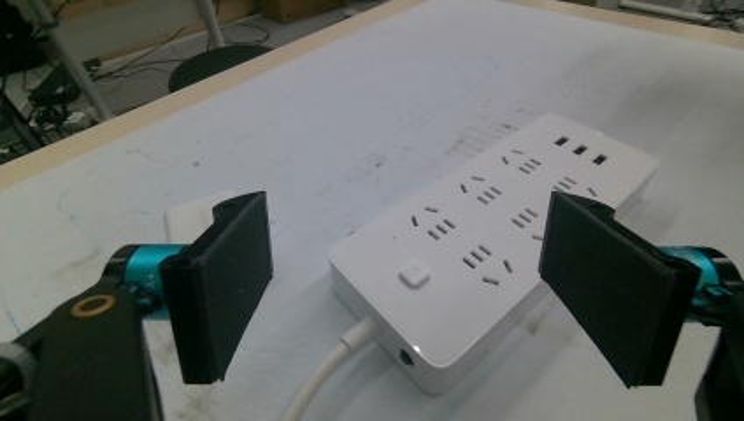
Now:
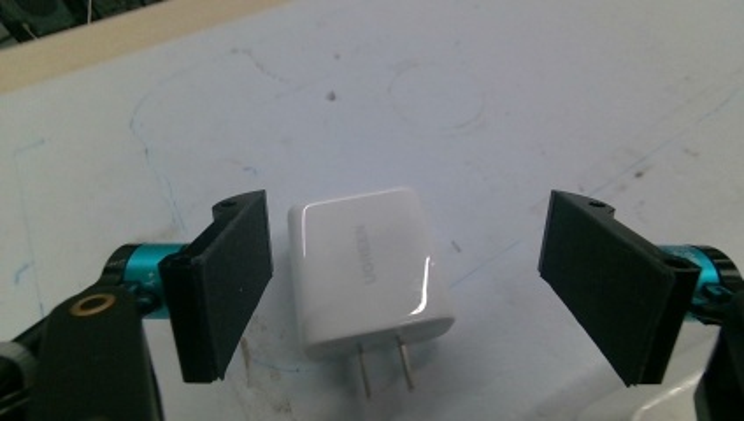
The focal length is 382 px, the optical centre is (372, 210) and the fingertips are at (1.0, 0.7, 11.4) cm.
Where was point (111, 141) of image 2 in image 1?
[45, 217]
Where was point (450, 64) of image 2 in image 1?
[271, 131]
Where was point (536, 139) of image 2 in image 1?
[321, 160]
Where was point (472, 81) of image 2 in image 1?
[284, 138]
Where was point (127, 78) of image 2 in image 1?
[53, 180]
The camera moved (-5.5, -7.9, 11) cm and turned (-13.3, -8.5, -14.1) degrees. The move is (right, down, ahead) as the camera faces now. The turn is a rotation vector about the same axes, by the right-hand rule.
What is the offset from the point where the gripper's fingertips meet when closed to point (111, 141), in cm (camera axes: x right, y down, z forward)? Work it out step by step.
Match in image 1: (45, 217)
Lens distortion: small
Without the rotation = (45, 217) rotated by (13.3, 8.5, 14.1) degrees = (139, 62)
Parallax in y = 62 - 141 = -79 px
Pixels from centre = 62 - 210 = -148 px
Depth = (focal length × move down - pixels from centre × move ahead) / parallax = (382 × (-7.9) - (-148) × 11) / (-79) = (-3017.8 - (-1628)) / (-79) = -1389.8 / (-79) = 17.6 cm
Right of the camera ≈ -12.2 cm
Down from the camera ≈ -3.2 cm
From the fingertips = (right, down, depth) - fingertips = (-12.2, -3.2, 17.6) - (1.0, 0.7, 11.4) = (-13.2, -3.9, 6.2) cm
Between the fingers? no
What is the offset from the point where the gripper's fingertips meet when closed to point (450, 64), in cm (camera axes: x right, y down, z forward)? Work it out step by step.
Match in image 1: (271, 131)
Lens distortion: small
Without the rotation = (271, 131) rotated by (13.3, 8.5, 14.1) degrees = (358, 19)
Parallax in x = 358 - 450 = -92 px
Pixels from centre = 358 - 372 = -14 px
Depth = (focal length × move right - pixels from centre × move ahead) / parallax = (382 × (-5.5) - (-14) × 11) / (-92) = (-2101 - (-154)) / (-92) = -1947 / (-92) = 21.2 cm
Right of the camera = (x - centre x) × depth / focal length = (450 - 372) × 21.2 / 382 = 4.3 cm
Down from the camera = (y - centre y) × depth / focal length = (64 - 210) × 21.2 / 382 = -8.1 cm
From the fingertips = (right, down, depth) - fingertips = (4.3, -8.1, 21.2) - (1.0, 0.7, 11.4) = (3.3, -8.8, 9.8) cm
Between the fingers? no
